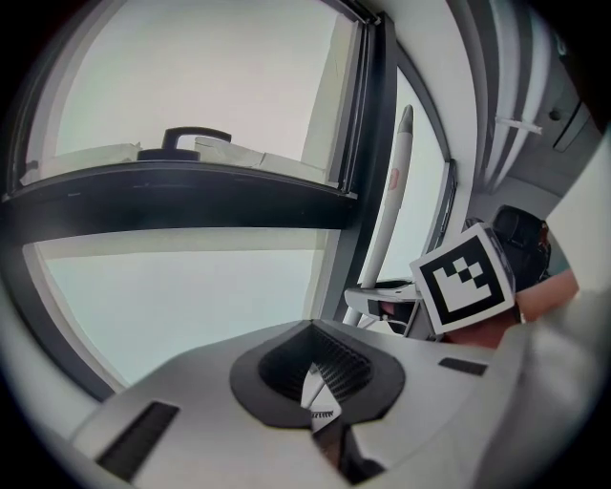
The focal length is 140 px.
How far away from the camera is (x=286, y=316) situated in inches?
19.37

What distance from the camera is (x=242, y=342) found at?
0.07 metres

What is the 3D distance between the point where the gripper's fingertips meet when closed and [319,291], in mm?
422

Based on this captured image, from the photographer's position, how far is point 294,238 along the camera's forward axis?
39.1 centimetres

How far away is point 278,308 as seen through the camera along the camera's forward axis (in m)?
0.45

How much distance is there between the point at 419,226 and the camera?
3.404 feet

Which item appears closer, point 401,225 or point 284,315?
point 284,315

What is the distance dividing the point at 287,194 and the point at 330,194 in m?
0.11

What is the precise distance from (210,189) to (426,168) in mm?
1289

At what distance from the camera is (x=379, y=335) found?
2.84 inches

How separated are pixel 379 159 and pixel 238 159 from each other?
340 millimetres

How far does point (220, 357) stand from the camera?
0.05 metres

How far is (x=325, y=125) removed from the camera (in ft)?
1.07

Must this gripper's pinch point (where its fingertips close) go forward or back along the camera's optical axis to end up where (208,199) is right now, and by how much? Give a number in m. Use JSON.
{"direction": "forward", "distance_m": 0.088}

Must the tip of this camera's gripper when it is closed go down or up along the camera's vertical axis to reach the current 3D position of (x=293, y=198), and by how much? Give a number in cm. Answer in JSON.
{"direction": "up", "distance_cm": 15.0}

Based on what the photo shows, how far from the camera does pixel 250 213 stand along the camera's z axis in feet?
0.81

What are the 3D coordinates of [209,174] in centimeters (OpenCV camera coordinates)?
(-15.1, -11.0, 18.4)

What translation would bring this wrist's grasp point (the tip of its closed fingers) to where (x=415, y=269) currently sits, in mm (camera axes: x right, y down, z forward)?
(83, -33, -7)

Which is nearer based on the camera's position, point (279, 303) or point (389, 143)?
point (389, 143)

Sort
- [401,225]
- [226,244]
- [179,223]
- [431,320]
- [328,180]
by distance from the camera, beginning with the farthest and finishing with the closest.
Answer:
[401,225], [328,180], [226,244], [179,223], [431,320]

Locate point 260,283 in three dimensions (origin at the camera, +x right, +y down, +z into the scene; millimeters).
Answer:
(-130, 104, 380)

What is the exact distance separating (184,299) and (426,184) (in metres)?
1.49

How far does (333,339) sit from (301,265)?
0.37 m

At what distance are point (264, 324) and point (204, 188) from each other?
1.446ft

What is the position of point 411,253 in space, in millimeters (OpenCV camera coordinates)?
(931, 70, 1120)

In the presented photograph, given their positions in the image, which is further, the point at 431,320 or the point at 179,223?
the point at 179,223

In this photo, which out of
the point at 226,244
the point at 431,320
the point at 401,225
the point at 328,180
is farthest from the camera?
the point at 401,225
